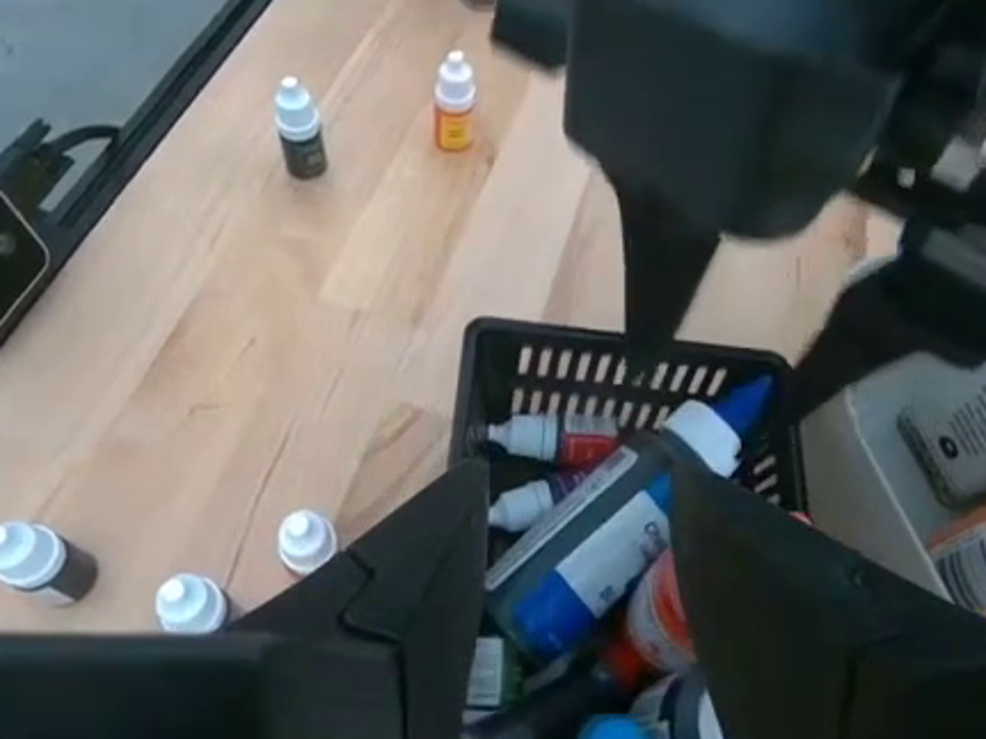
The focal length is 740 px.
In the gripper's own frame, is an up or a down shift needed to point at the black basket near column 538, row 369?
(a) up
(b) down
(b) down
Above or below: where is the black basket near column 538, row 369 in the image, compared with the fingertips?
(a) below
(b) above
(b) above
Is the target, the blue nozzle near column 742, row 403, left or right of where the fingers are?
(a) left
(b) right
(b) right
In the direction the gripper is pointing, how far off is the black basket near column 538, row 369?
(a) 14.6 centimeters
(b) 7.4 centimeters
(a) 14.6 centimeters
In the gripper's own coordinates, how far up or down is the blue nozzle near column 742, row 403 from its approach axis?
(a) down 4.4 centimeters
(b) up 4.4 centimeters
(a) down 4.4 centimeters
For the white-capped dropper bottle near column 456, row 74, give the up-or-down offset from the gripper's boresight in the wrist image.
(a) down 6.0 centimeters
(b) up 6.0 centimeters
(b) up 6.0 centimeters
